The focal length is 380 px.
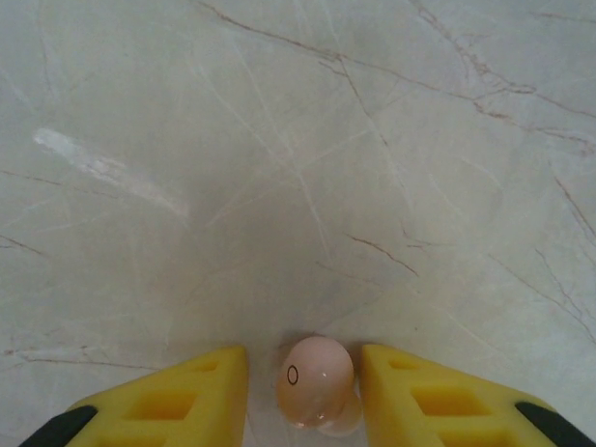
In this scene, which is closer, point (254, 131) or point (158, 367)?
point (254, 131)

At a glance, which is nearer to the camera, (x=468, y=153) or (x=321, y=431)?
(x=468, y=153)

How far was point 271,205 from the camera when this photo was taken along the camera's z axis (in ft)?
0.258

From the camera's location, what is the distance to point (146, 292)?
0.282ft

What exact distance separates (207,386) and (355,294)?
37 mm

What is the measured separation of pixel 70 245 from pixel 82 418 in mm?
38

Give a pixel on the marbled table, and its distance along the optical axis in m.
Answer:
[282,134], 0.073 m

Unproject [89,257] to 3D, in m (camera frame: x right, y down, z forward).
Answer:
(-0.046, 0.007, 0.083)

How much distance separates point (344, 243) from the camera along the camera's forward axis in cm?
8.1

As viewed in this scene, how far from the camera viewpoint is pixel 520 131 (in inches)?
2.86

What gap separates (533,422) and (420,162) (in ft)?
0.155

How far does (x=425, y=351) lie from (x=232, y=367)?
4.6 centimetres

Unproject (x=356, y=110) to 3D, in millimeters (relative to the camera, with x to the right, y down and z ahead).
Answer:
(11, -21, 72)

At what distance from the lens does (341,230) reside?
80mm

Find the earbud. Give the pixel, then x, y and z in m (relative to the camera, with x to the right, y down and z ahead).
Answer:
(317, 381), at (0.004, 0.033, 0.079)

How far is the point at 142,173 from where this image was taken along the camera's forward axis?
3.01 inches

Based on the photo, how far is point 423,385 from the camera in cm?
7.0

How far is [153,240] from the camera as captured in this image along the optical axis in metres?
0.082
